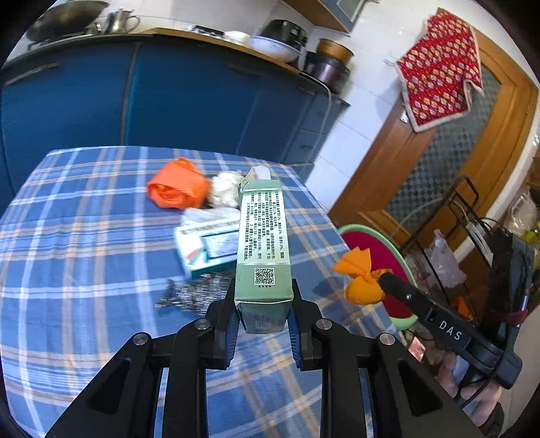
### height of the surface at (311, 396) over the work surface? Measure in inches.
0 inches.

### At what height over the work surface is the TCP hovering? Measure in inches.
3 inches.

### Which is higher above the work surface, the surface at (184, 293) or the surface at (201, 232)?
The surface at (201, 232).

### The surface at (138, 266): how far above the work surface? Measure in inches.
0 inches.

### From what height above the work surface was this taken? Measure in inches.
7 inches.

